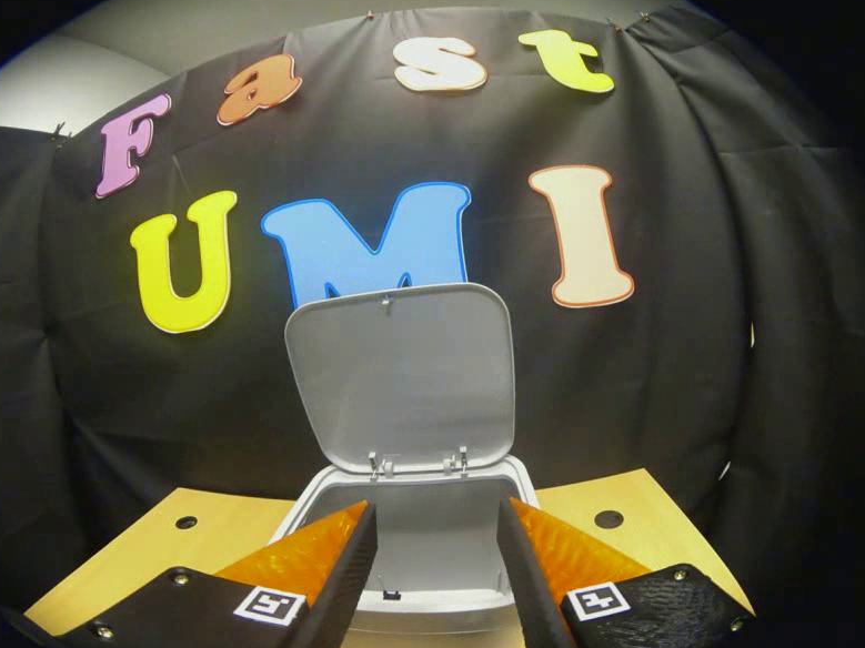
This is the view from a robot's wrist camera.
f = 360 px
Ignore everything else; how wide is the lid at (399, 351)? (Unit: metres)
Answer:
approx. 0.183 m
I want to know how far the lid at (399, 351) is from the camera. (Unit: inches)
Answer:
approx. 11.1 in
